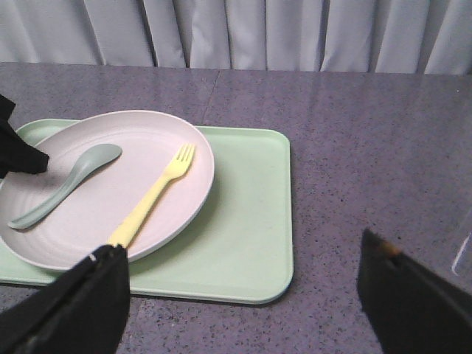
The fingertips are 7 in off the table.
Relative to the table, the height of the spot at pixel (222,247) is 0 in.
